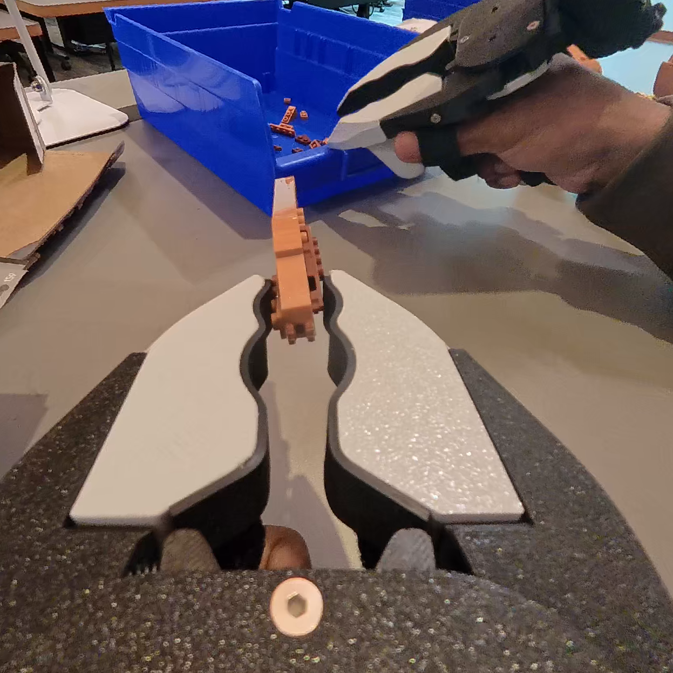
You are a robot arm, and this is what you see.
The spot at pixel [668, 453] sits 0.222 meters from the camera.
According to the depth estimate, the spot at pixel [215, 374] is 0.088 meters from the camera.
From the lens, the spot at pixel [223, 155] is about 0.342 meters away.
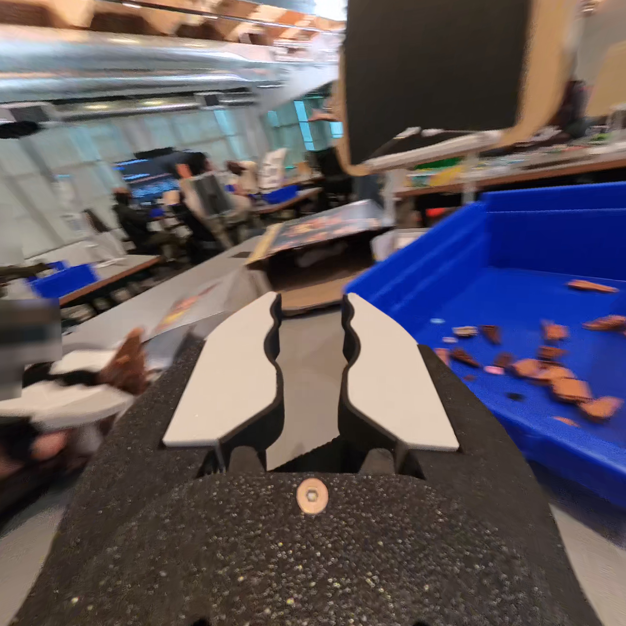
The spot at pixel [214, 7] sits 4.176 meters from the camera.
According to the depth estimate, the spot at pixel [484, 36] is 0.360 meters from the camera.
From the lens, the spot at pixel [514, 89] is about 0.358 meters away.
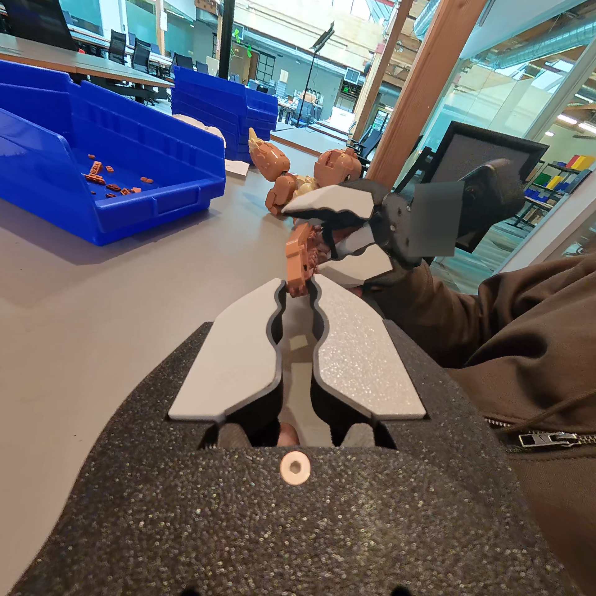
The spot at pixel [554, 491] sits 0.162 meters from the camera.
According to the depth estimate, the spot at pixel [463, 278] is 2.783 meters from the camera.
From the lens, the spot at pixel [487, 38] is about 3.690 meters away.
